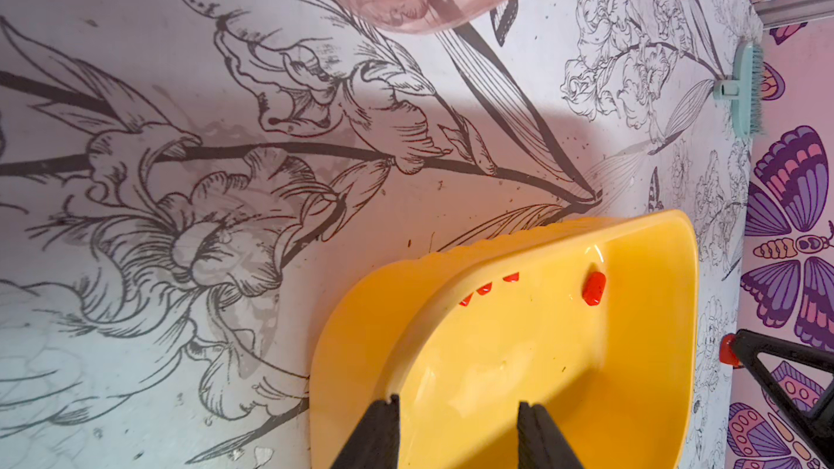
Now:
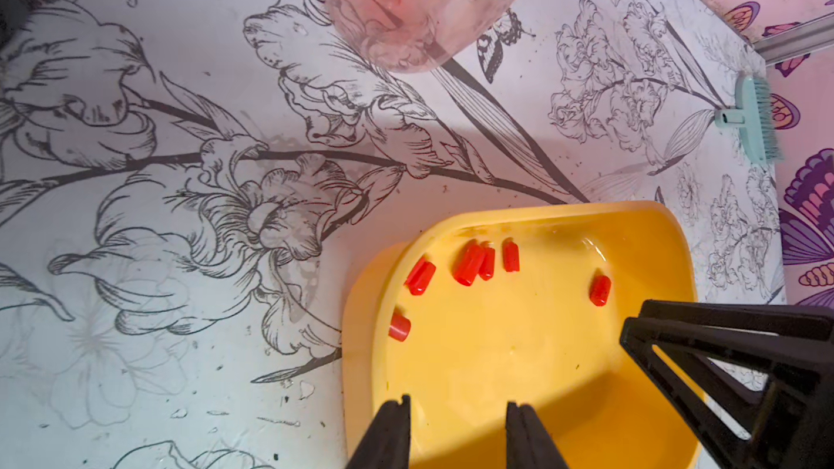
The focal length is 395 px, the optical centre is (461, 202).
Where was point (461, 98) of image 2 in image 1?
[466, 65]
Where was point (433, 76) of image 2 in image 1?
[435, 37]
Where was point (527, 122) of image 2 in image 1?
[537, 96]
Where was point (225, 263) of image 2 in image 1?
[139, 315]
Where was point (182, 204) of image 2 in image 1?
[61, 237]
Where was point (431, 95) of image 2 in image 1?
[430, 62]
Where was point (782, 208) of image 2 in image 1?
[751, 181]
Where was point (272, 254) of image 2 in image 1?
[211, 293]
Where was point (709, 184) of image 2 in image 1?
[698, 161]
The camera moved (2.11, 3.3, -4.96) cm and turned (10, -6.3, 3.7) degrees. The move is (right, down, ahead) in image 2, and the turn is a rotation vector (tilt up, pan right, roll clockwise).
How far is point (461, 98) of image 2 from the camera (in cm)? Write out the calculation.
In image 1: (466, 65)
Lens distortion: small, but non-square pixels can throw off triangulation
Depth by eye ≈ 25.2 cm
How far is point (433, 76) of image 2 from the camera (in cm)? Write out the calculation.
In image 1: (435, 37)
Lens distortion: small, but non-square pixels can throw off triangulation
Depth by eye ≈ 24.1 cm
